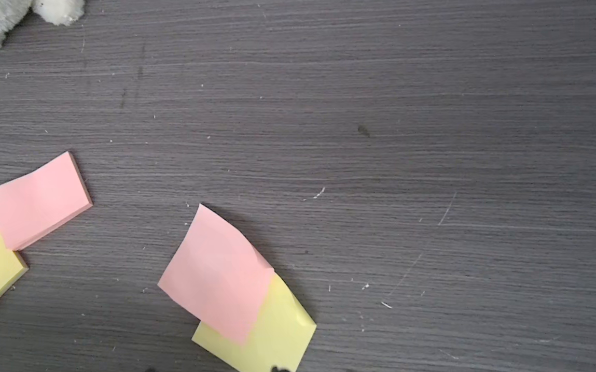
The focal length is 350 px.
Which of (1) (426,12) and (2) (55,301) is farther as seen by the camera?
(1) (426,12)

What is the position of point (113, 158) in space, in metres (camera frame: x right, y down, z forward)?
(-0.164, -0.023, 0.282)

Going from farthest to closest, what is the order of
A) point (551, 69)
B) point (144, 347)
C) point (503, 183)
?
1. point (551, 69)
2. point (503, 183)
3. point (144, 347)

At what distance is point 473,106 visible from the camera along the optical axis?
1.021 feet

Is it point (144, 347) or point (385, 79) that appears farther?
point (385, 79)

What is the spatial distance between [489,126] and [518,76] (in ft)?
0.15

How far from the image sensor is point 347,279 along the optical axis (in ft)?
0.90

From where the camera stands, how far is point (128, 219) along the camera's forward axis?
0.892ft

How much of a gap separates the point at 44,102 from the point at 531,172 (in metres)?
0.41

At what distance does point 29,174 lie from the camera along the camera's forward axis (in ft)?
0.86

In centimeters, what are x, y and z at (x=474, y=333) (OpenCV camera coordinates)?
(11.6, 9.5, 27.3)

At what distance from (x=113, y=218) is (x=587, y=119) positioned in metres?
0.38

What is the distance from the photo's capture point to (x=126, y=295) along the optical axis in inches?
10.21

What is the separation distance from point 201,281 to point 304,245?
83 mm

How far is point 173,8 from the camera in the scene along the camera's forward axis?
0.32 m

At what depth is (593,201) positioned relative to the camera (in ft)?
0.98

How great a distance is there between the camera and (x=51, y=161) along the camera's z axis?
0.27 metres

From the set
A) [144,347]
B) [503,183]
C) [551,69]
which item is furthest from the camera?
[551,69]

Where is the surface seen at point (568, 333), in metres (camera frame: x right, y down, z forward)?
(0.173, 0.092, 0.277)

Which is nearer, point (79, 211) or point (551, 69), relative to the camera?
point (79, 211)

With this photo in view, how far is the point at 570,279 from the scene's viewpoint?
286 mm

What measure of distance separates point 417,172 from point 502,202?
0.198 feet

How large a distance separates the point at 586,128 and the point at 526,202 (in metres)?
0.07
